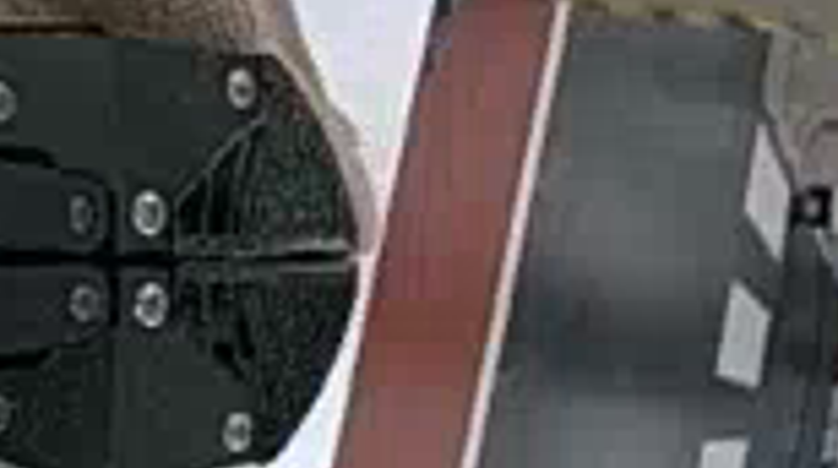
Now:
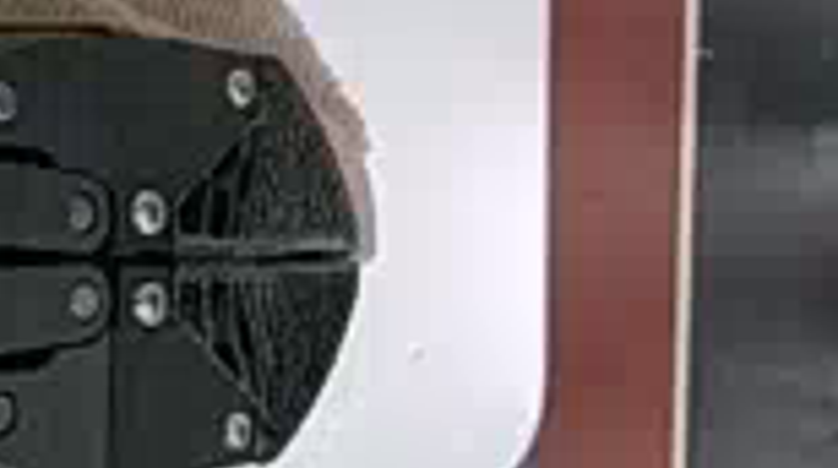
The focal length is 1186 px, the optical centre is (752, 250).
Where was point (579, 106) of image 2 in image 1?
[361, 425]
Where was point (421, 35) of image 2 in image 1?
out of view
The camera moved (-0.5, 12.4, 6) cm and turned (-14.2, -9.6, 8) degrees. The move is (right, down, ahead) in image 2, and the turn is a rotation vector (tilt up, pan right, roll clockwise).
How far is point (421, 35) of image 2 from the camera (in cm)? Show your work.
Same point in image 1: out of view, so can't triangulate
Estimated depth ≈ 44.3 cm
